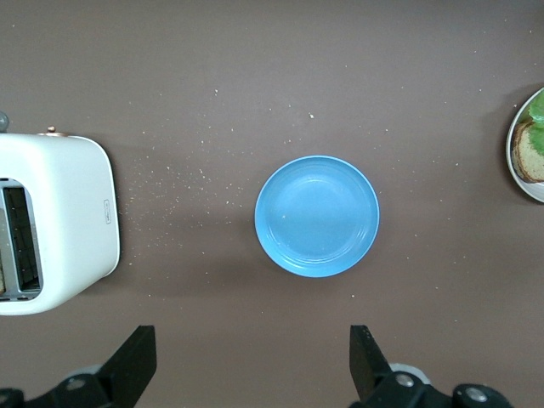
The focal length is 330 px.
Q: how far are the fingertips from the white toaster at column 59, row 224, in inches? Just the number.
13.4
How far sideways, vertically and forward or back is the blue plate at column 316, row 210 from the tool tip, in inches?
right: 3.1, up: 1.0, forward: 14.9
